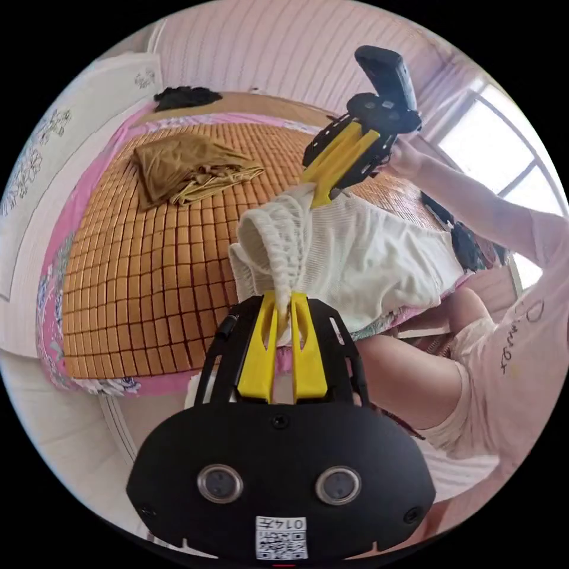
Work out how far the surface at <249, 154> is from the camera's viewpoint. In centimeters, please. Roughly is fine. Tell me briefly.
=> The distance from the camera to the surface at <249, 154> is 39 centimeters.
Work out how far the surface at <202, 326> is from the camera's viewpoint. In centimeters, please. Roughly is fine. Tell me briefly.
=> The distance from the camera to the surface at <202, 326> is 24 centimeters.
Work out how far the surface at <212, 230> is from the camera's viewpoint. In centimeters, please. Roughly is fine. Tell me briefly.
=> The distance from the camera to the surface at <212, 230> is 29 centimeters.
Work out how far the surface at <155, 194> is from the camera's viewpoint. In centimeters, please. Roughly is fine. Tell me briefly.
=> The distance from the camera to the surface at <155, 194> is 26 centimeters.
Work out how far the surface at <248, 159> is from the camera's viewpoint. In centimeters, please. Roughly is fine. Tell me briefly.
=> The distance from the camera to the surface at <248, 159> is 36 centimeters.
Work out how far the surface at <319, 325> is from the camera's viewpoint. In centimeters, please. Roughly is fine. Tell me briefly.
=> The distance from the camera to the surface at <319, 325> is 9 centimeters.
